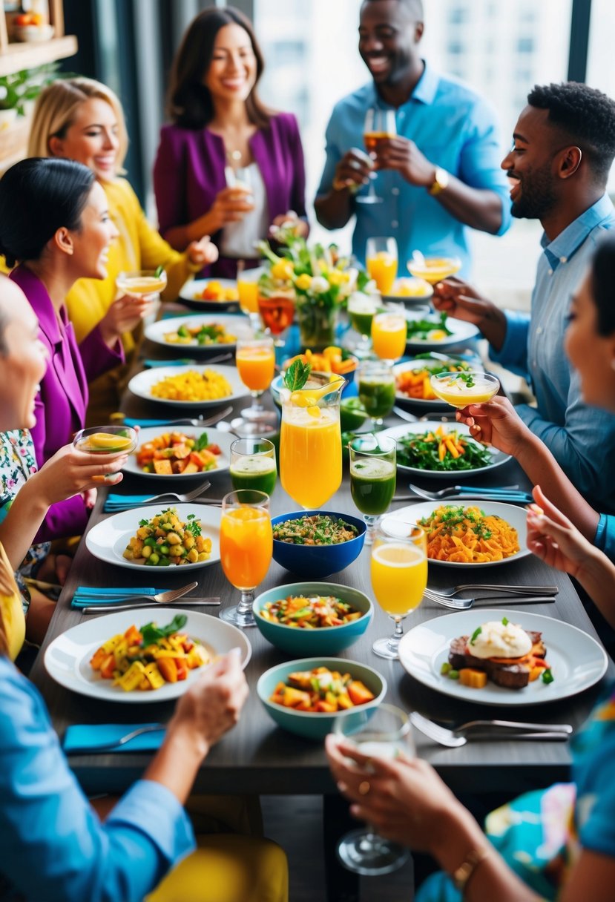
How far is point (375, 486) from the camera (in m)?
1.77
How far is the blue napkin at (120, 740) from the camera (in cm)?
126.9
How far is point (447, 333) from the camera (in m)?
2.98
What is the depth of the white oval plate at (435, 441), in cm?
217.0
